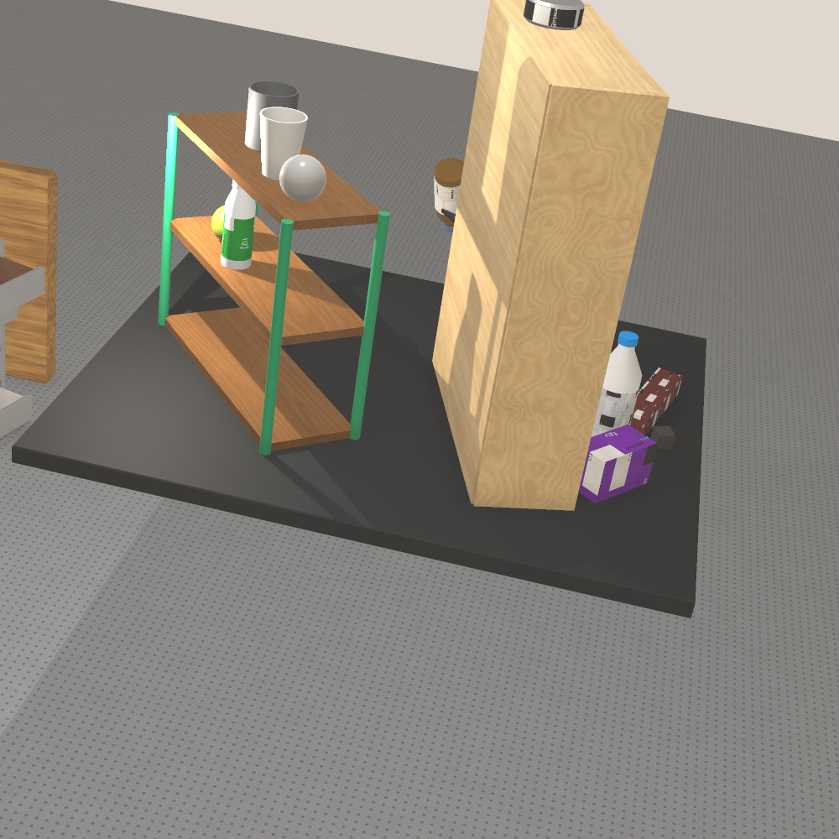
Length of the straight line joining the point at (466,76) and the bottle at (237,229)? 4.62 metres
How much distance separates the camera from the bottle at (237,229)? 2.19 metres
Need the farther of the box at (654,398) and the ball at (302,178) from the camera. the box
Please determine how far apart the box at (654,398) and the ball at (302,178) are. 0.75 metres
Is the point at (365,684) nearer than 1.9 metres to the camera or not? no
Does the camera see the point at (304,256) at a greater distance than the point at (127,184)? no
